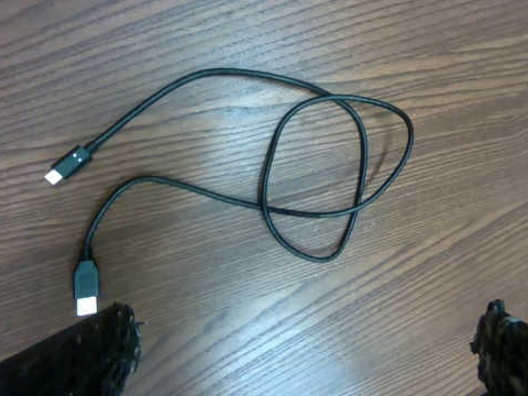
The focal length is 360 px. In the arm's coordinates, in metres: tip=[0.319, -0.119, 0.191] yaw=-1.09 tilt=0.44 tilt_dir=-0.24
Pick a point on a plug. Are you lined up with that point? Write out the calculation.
Plug: at (69, 164)
Going straight down, the gripper lands at: (234, 208)
Offset right in the image ≈ -0.111 m
Offset up in the image ≈ 0.035 m
Image right, in the arm's axes = (cos(yaw), sin(yaw)) = (cos(-1.09), sin(-1.09)) = (0.462, -0.887)
Image up, in the arm's axes = (-sin(yaw), cos(yaw)) = (0.887, 0.462)
Move = offset right * image right + offset up * image up = -0.111 * (0.462, -0.887) + 0.035 * (0.887, 0.462) = (-0.020, 0.115) m
Goal = tip + move = (0.319, -0.119) + (-0.020, 0.115) = (0.299, -0.004) m
Distance to move = sqrt((-0.020)^2 + 0.115^2) = 0.117 m
Lined up (within 0.02 m)? 0.117 >= 0.02, so no
